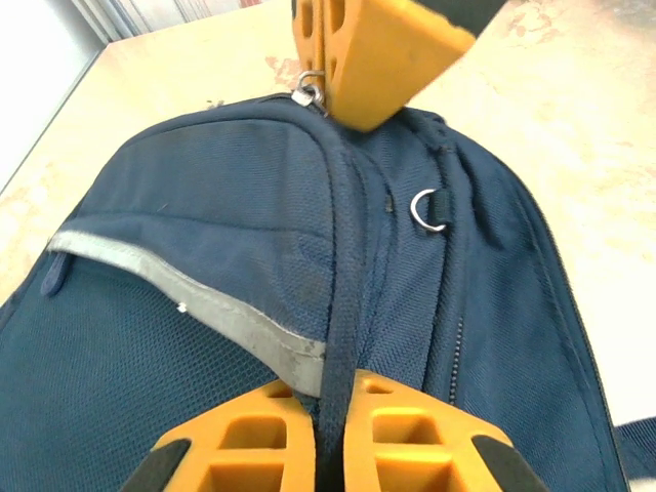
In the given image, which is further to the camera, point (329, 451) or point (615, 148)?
point (615, 148)

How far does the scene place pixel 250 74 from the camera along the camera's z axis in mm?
466

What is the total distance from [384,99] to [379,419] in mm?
81

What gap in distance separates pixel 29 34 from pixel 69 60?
58mm

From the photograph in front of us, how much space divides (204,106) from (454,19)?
1.350 ft

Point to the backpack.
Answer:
(205, 267)

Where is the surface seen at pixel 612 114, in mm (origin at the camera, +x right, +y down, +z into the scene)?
(212, -97, 292)

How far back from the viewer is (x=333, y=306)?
0.08 meters

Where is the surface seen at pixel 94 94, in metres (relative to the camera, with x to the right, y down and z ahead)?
(-0.317, -0.209, 0.550)

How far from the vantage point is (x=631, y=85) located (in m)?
0.30

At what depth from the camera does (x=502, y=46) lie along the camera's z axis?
1.210 ft

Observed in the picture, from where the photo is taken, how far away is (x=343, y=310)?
78 mm

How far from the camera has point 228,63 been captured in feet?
1.63

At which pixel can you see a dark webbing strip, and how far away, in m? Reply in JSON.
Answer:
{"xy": [343, 267], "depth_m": 0.083}

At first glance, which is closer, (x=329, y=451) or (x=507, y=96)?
(x=329, y=451)

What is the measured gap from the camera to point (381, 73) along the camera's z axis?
0.339 ft

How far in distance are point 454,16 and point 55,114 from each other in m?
0.65

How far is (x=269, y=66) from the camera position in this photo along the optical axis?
46.5 cm

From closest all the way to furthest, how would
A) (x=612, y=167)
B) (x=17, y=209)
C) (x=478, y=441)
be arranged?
(x=478, y=441), (x=612, y=167), (x=17, y=209)
